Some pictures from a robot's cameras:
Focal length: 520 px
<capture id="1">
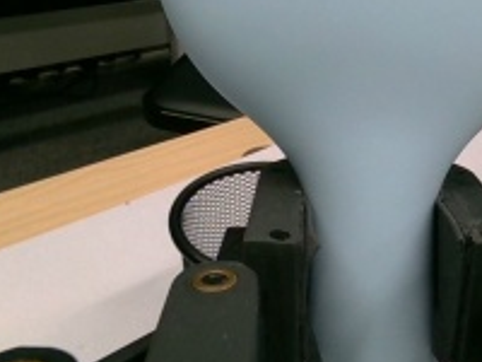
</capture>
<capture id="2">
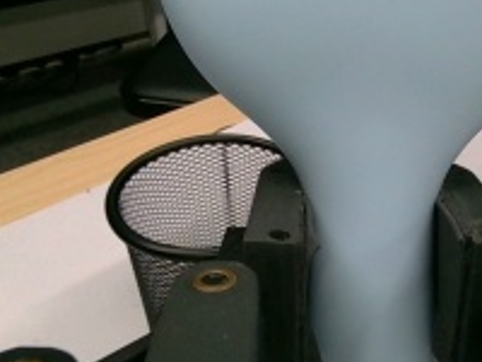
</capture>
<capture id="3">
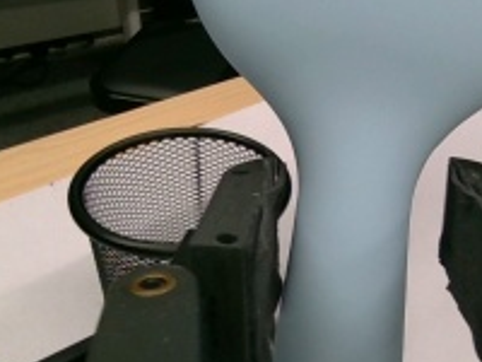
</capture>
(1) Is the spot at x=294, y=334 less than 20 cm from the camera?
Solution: Yep
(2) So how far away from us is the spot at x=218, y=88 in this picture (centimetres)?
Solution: 57.1 cm
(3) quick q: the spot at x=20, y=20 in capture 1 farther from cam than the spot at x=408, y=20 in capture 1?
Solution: Yep
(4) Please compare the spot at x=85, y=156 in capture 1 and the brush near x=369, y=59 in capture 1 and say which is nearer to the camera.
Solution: The brush near x=369, y=59 in capture 1
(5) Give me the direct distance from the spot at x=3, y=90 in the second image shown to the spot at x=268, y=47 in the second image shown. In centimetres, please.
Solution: 214.0 cm
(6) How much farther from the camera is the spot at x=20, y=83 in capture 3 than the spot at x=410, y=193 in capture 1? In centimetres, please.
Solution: 188.4 cm
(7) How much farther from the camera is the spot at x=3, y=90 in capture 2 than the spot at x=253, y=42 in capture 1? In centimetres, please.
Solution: 194.6 cm
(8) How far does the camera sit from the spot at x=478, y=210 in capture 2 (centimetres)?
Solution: 8.5 cm
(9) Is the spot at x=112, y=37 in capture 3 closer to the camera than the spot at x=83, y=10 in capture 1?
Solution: Nope
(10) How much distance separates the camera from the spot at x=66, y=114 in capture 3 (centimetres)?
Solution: 179.8 cm
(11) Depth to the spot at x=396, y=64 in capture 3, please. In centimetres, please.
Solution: 9.4 cm
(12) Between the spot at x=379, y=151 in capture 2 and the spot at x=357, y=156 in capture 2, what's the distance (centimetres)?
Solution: 0.4 cm
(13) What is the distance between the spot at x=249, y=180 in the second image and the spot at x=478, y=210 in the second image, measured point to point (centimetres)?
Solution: 19.4 cm
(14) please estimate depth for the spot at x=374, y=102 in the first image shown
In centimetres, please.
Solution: 8.4 cm
